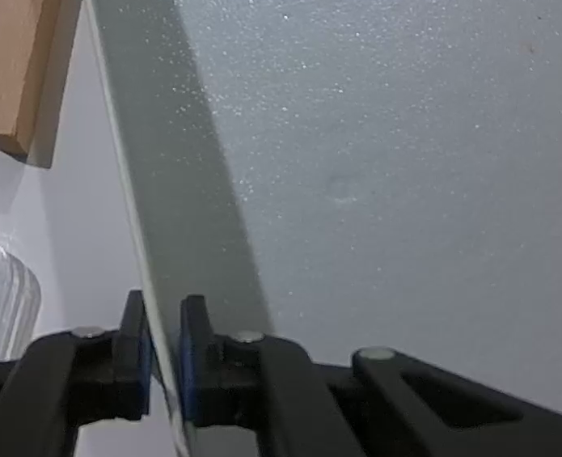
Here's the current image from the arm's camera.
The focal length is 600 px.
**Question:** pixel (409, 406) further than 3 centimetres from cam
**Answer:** Yes

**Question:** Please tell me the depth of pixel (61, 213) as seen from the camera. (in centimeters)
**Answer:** Roughly 17.6 centimetres

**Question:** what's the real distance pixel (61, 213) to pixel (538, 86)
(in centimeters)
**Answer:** Roughly 17.1 centimetres

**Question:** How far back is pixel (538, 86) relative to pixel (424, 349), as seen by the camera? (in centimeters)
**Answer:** Roughly 3.1 centimetres

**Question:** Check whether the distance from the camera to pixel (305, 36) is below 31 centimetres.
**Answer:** Yes

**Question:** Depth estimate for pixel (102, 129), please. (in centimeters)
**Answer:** Roughly 18.6 centimetres

